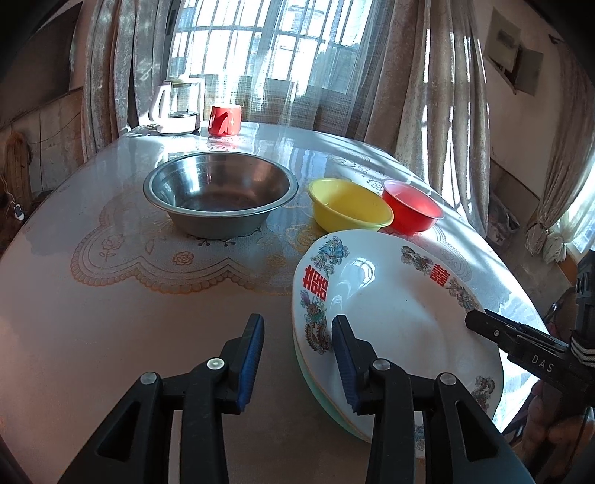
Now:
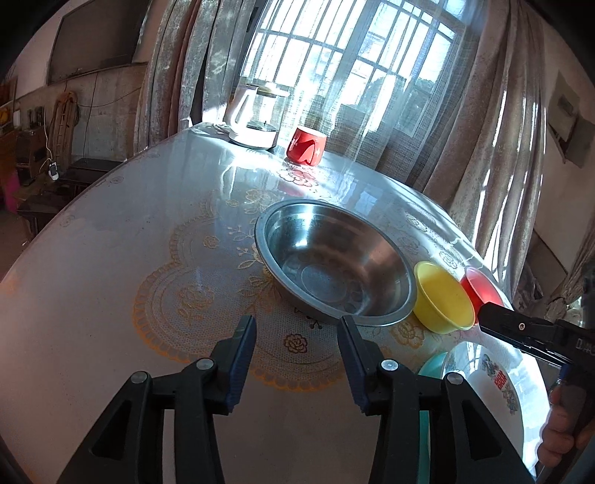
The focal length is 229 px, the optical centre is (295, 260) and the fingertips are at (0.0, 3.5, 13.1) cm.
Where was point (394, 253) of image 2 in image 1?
[272, 167]
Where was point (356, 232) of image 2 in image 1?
[237, 164]
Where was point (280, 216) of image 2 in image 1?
[168, 172]
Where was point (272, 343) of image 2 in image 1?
[163, 260]
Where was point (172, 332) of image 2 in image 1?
[94, 268]
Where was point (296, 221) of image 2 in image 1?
[184, 173]
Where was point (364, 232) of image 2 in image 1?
[243, 161]
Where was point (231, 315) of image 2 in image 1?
[136, 246]
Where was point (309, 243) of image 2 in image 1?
[202, 187]
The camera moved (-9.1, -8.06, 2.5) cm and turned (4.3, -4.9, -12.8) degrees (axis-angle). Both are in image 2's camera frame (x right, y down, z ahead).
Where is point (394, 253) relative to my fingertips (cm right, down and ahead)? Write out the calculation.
Same point in image 1: (272, 167)
Lens distortion: small
Without the rotation = (272, 167) rotated by (-4.3, 4.9, 12.8) degrees = (311, 186)
Disparity in x = 311 - 394 = -83 px
Pixels from centre = 311 - 295 = 16 px
Depth = (focal length * move right - pixels from centre * move ahead) / disparity = (229 * (-9.1) - 16 * 2.5) / (-83) = (-2083.9 - 40) / (-83) = -2123.9 / (-83) = 25.6 cm
Right of the camera ~ 11.7 cm
Down from the camera ~ -0.9 cm
Offset = (right, down, depth) - fingertips = (11.7, -0.9, 25.6) - (0.0, 3.5, 13.1) = (11.7, -4.4, 12.5) cm
Between the fingers? no
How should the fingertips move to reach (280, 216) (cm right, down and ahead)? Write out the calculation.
Same point in image 1: (168, 172)
Lens distortion: too large to triangulate
Depth ~ 23.6 cm
Right of the camera = (x - centre x) * depth / focal length = (280 - 295) * 23.6 / 229 = -1.5 cm
Down from the camera = (y - centre y) * depth / focal length = (216 - 260) * 23.6 / 229 = -4.5 cm
Offset = (right, down, depth) - fingertips = (-1.5, -4.5, 23.6) - (0.0, 3.5, 13.1) = (-1.5, -8.0, 10.5) cm
Between the fingers? no
